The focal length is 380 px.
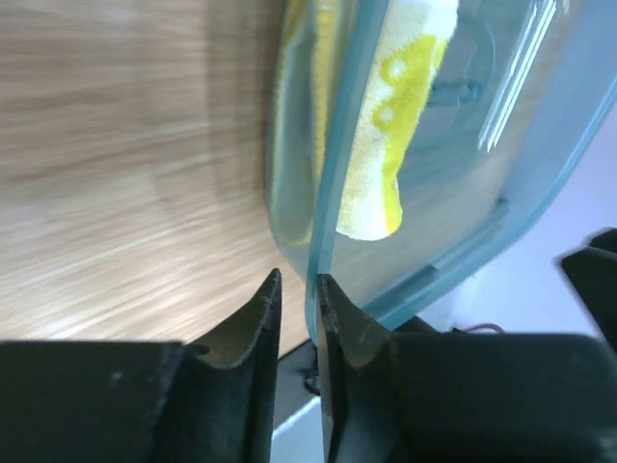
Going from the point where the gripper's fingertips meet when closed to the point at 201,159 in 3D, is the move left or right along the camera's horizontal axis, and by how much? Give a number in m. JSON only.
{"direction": "left", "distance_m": 0.047}

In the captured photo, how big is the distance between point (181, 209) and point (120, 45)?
75 mm

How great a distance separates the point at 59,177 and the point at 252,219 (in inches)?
3.99

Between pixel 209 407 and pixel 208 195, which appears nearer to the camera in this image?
pixel 209 407

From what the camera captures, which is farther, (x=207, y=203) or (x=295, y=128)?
(x=207, y=203)

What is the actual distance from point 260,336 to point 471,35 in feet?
0.97

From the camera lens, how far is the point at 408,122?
176 mm

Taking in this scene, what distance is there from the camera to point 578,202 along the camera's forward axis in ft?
1.67

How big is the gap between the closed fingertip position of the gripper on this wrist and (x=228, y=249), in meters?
0.08

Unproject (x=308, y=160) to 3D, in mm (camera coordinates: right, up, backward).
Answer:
(-1, 34, -174)

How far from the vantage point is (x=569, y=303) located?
1.865ft

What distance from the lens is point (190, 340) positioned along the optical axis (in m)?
0.24

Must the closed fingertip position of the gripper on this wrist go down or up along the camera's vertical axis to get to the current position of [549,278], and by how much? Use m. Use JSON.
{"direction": "down", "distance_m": 0.051}

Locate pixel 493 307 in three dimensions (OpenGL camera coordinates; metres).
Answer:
(0.325, -0.130, -0.666)

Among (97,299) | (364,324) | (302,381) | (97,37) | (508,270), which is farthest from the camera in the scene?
(508,270)

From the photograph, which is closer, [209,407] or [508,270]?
[209,407]

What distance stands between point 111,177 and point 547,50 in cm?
43.8

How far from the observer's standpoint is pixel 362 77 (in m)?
0.15

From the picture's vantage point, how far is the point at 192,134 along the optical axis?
0.17m

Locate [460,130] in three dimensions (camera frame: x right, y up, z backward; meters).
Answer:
(0.142, 0.097, -0.354)

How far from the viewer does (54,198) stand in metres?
0.14

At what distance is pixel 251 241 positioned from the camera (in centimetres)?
22.9

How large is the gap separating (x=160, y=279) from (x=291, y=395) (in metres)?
0.23

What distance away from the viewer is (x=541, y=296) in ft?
1.96

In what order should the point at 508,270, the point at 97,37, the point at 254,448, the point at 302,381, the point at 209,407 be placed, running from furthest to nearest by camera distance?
the point at 508,270 → the point at 302,381 → the point at 97,37 → the point at 254,448 → the point at 209,407

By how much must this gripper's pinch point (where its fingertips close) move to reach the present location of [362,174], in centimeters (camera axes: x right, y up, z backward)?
(2.8, 4.6, -2.8)

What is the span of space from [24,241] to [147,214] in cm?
4.7
